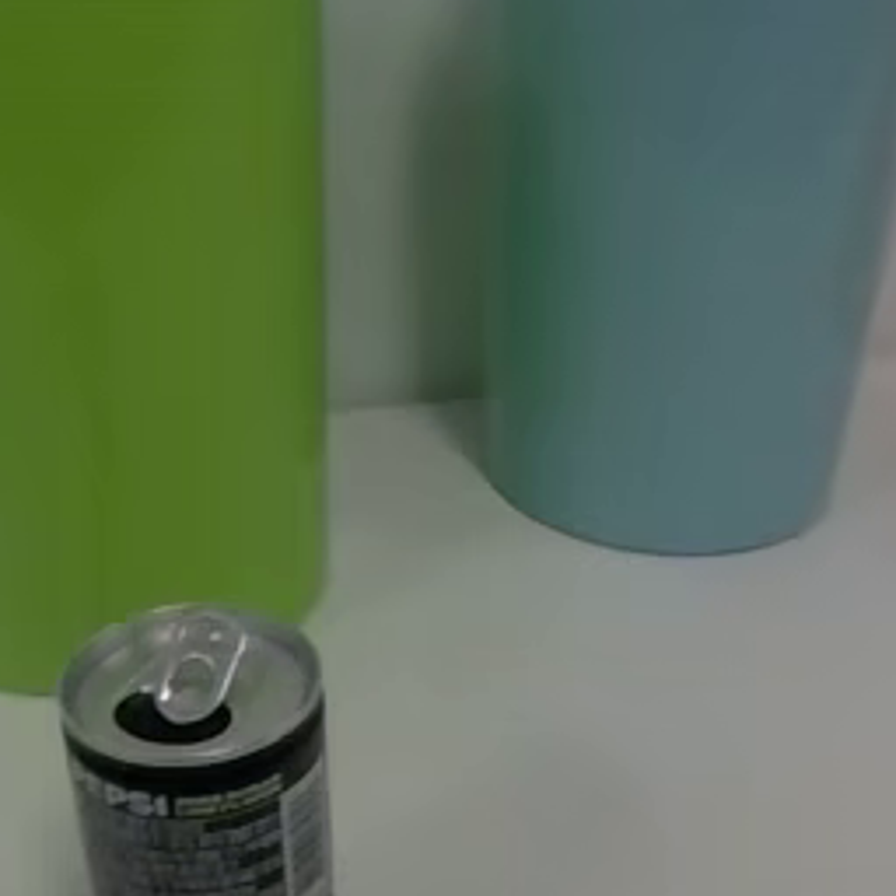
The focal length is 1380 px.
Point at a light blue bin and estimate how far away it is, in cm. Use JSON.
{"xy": [701, 127], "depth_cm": 44.2}
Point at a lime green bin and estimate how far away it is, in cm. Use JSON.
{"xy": [54, 197], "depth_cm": 34.5}
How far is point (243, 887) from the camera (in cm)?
28.1
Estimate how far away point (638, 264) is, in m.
0.47
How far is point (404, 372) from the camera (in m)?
0.62
